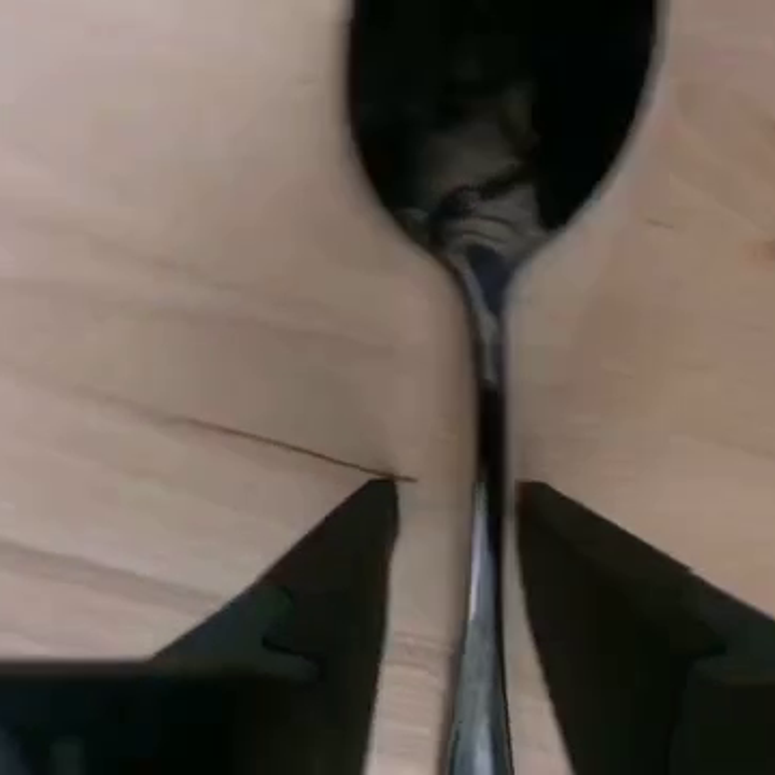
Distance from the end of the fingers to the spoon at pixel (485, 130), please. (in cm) Something like 5.6 cm.
